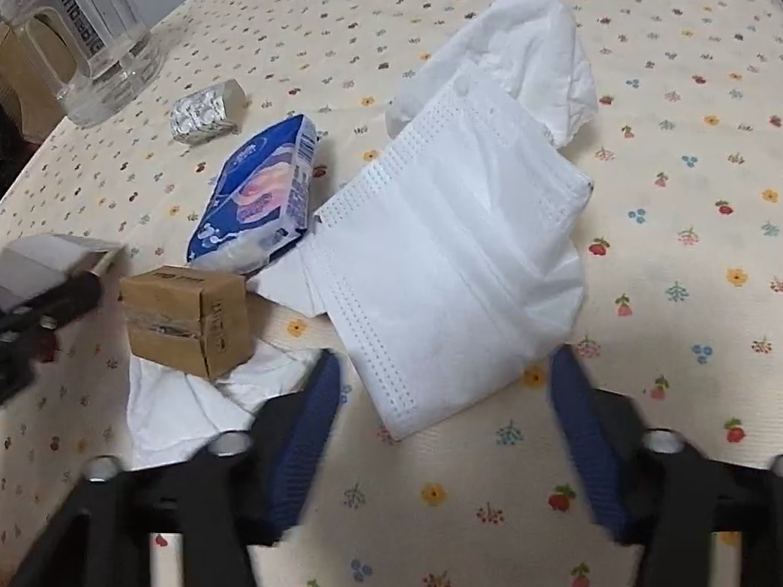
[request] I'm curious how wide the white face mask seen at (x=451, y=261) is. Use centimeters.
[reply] 8.8
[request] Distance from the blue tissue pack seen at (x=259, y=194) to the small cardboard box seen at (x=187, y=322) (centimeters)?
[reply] 5.8
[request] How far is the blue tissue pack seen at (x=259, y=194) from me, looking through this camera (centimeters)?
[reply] 16.7
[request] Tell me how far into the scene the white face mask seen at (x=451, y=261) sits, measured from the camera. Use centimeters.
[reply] 15.0
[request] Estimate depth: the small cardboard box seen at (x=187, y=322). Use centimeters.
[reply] 13.4
